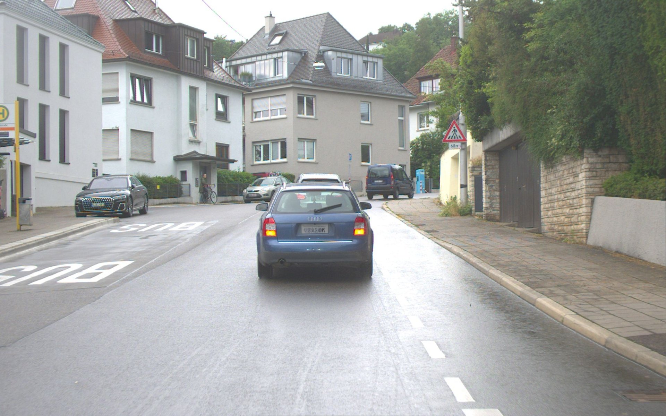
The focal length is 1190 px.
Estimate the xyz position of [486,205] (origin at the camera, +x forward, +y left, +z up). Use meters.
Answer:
(38.56, -5.05, -0.04)

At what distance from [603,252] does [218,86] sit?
5331 centimetres

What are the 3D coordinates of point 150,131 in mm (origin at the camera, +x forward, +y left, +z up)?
(64599, 9808, 3928)

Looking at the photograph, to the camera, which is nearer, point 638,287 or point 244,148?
point 638,287

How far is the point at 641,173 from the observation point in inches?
838

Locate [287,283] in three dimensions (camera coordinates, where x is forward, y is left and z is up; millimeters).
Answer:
(16762, 615, -1113)

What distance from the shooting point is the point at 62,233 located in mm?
28369

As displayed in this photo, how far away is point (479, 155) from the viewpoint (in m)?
42.4

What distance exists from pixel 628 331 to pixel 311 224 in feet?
20.6

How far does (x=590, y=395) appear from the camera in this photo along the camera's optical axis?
8.69 m

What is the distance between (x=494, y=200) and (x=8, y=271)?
1869 cm

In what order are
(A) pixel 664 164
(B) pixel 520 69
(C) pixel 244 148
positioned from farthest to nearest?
(C) pixel 244 148, (B) pixel 520 69, (A) pixel 664 164

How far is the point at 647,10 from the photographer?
18.6 metres

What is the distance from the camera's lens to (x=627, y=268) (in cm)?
1718

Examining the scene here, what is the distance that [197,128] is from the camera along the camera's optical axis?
68.6 meters

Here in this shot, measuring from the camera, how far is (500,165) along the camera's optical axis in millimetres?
35788

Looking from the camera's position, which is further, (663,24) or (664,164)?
(664,164)

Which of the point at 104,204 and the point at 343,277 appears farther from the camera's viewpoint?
the point at 104,204

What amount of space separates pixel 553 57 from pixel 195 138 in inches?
1742

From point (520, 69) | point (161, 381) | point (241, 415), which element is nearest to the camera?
point (241, 415)

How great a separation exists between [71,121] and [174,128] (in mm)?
15408

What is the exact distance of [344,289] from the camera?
633 inches

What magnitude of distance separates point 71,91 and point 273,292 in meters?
37.8
